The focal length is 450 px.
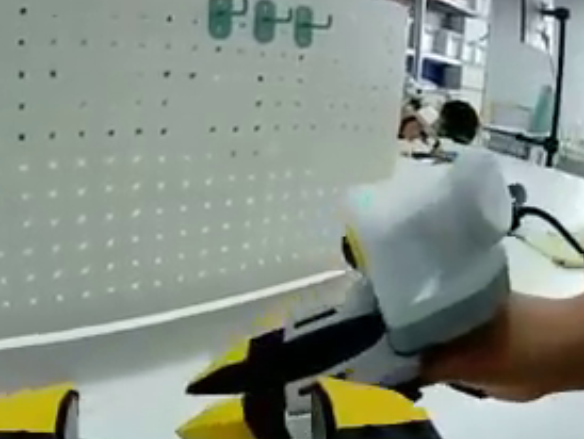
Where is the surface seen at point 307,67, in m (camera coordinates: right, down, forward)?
(0.022, -0.164, 0.473)

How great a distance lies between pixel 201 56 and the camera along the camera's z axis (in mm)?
389

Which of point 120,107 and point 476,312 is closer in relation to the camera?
point 476,312

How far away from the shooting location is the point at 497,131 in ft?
6.469

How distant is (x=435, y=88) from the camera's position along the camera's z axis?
13.627 ft

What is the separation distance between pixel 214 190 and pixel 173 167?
0.054 m

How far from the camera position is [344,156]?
556 mm

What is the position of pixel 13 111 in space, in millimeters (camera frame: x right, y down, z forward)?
(-216, -84, 298)

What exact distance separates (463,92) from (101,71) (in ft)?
15.095

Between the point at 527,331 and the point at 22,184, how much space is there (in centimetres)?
37.3

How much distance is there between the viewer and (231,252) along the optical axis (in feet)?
1.609

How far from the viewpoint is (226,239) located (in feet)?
1.577

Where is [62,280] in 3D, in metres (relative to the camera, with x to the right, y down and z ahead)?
(-0.208, 0.060, 0.375)

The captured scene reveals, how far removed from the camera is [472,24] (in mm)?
4295

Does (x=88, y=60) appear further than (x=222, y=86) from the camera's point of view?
No

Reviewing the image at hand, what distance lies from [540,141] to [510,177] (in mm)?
666

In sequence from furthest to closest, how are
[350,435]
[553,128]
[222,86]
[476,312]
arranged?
[553,128] → [222,86] → [476,312] → [350,435]

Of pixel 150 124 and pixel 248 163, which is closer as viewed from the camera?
pixel 150 124

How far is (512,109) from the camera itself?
3.758m

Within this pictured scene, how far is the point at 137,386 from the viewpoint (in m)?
0.358

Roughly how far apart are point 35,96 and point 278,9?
25.5cm

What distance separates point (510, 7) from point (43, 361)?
19.540ft

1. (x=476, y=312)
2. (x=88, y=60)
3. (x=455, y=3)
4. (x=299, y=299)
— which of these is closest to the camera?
(x=476, y=312)
